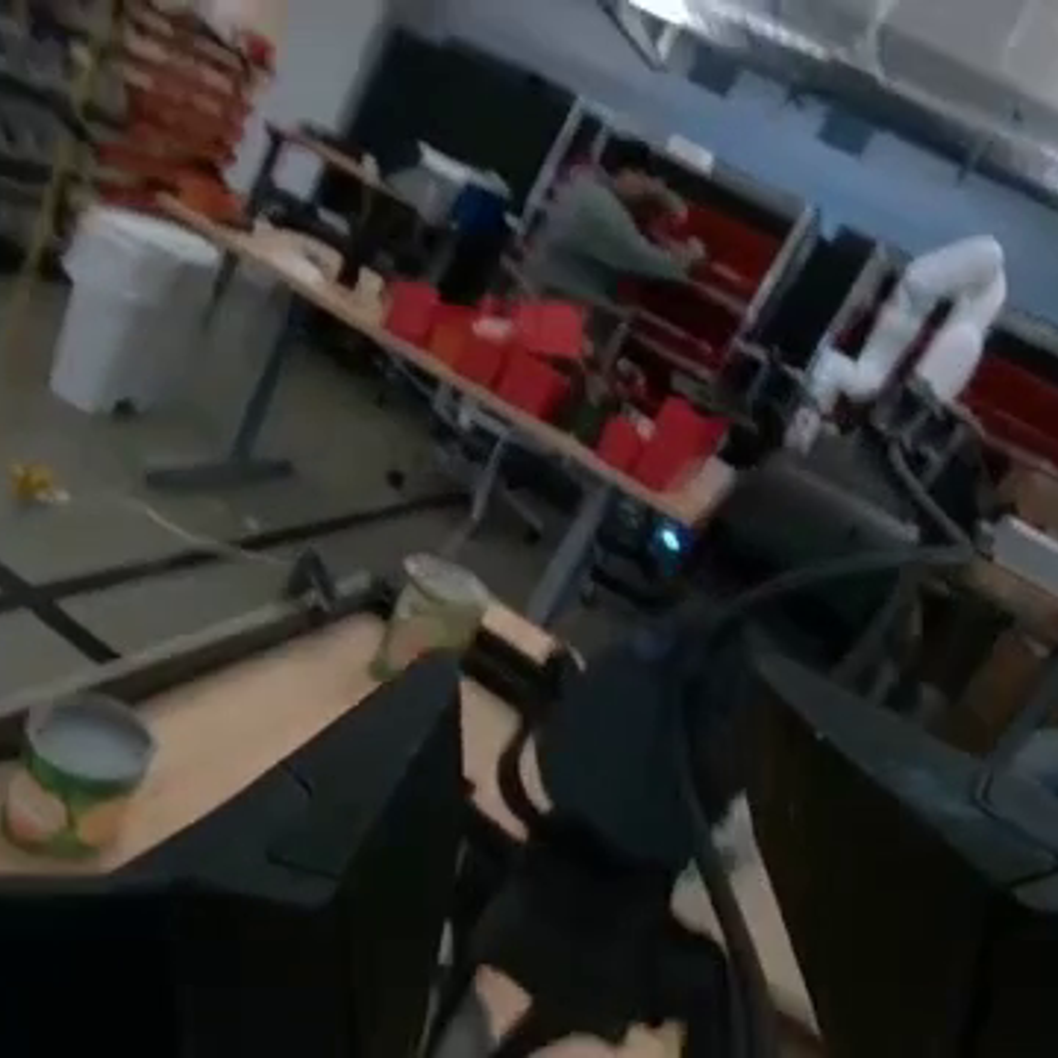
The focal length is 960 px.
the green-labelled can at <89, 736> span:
8.2 cm
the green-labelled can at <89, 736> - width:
5.5 cm
